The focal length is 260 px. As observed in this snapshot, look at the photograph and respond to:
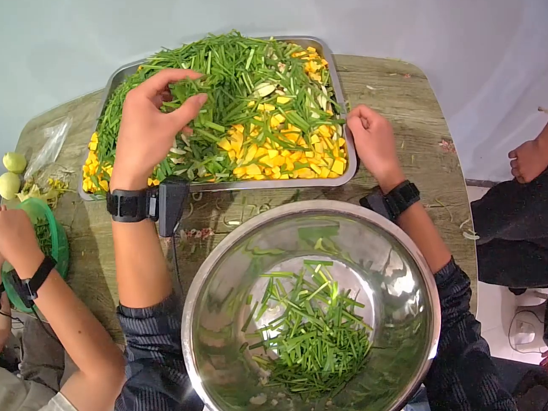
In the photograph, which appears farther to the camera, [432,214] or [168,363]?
[432,214]

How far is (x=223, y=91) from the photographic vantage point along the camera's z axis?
1.184ft

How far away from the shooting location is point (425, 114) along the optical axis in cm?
44.2

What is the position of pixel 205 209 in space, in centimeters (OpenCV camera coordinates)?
(-11.1, 0.6, 41.2)

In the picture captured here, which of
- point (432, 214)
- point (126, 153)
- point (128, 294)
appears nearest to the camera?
point (126, 153)

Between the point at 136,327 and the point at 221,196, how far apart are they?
241 mm

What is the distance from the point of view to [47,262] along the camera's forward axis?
30.5cm

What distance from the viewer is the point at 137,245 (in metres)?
0.27

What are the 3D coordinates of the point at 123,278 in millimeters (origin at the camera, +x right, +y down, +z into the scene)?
(-179, 86, 265)

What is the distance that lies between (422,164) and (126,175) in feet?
1.51

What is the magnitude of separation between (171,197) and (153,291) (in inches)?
4.64

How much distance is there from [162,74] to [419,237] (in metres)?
0.38

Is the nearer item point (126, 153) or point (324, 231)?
point (126, 153)

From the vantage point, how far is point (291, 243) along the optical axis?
42.3 cm

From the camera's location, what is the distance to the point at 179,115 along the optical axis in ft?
0.85

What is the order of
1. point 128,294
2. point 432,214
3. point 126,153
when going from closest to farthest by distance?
point 126,153 → point 128,294 → point 432,214

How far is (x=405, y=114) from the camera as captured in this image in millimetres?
444

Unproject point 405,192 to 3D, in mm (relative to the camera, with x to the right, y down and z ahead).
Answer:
(193, -22, 342)

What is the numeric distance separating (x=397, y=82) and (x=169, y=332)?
0.61m

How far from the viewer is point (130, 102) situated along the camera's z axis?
9.10 inches

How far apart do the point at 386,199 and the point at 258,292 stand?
0.758 feet

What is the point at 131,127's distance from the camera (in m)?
0.23
